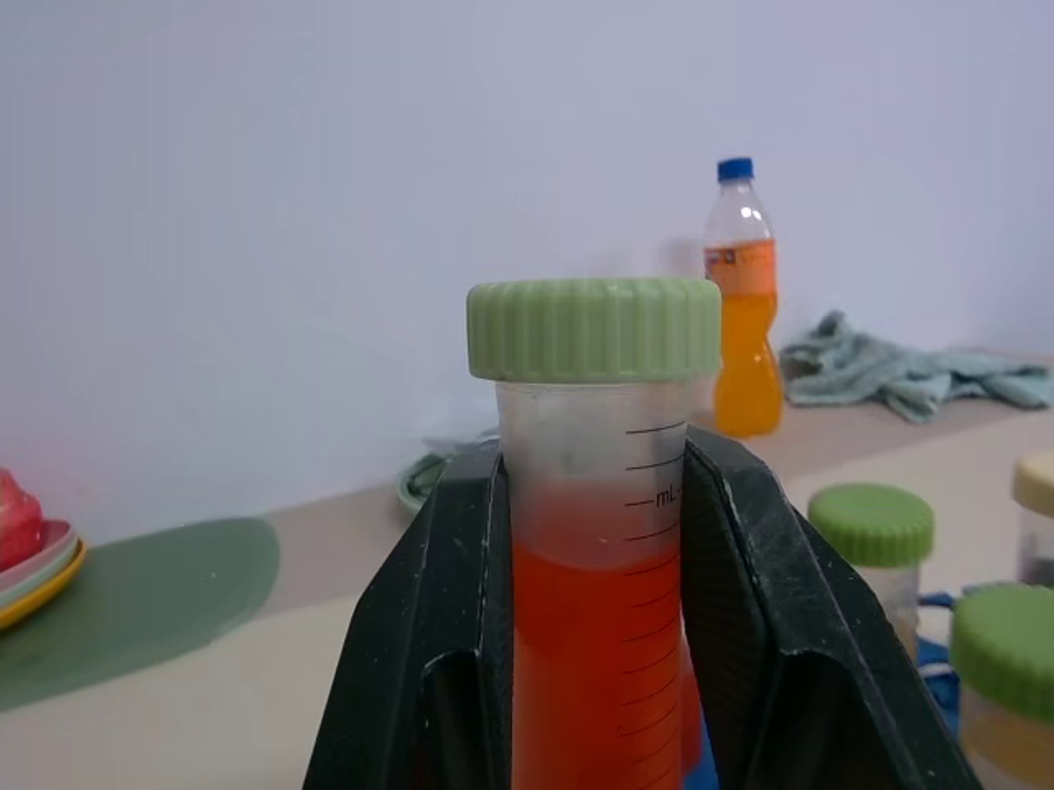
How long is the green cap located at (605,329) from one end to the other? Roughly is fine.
around 0.03 m
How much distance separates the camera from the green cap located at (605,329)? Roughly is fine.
around 0.07 m
